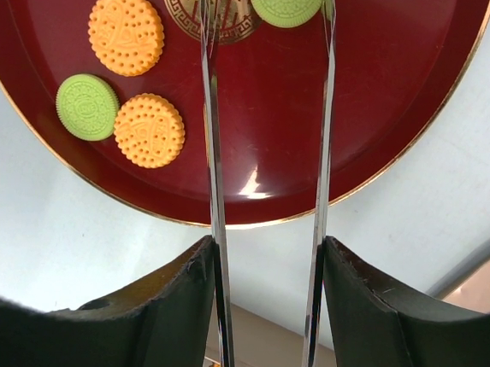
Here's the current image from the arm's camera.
When the green cookie at column 88, row 106 is dragged toward the photo's centre, which side of it leads, left or right? Right
Reading the picture as a north-up map, is the green cookie at column 88, row 106 further north than the orange cookie at column 126, row 27? No
Suppose a sheet of paper hides the photo's left half. Would most of the green cookie at column 88, row 106 be hidden? Yes
